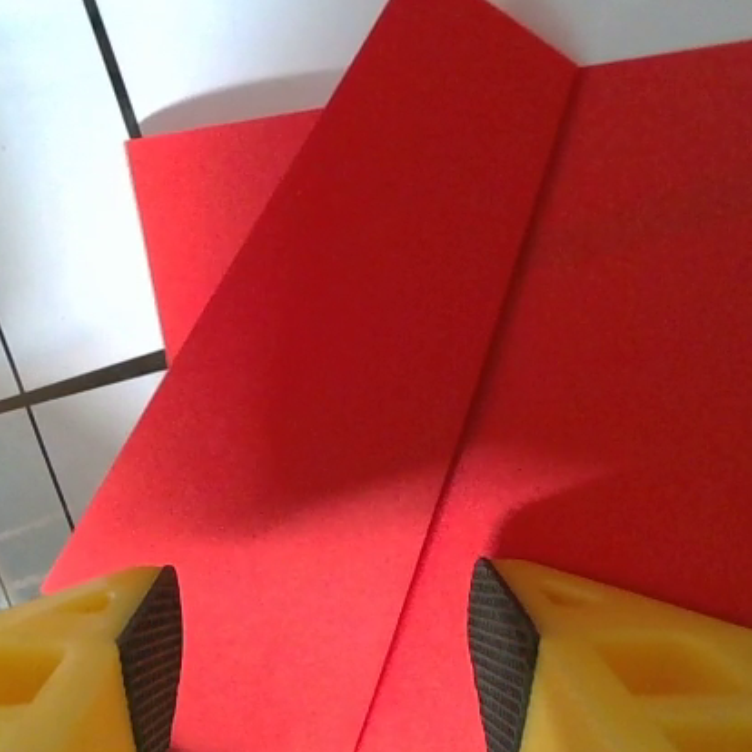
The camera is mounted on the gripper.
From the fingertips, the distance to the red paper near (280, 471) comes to two centimetres.
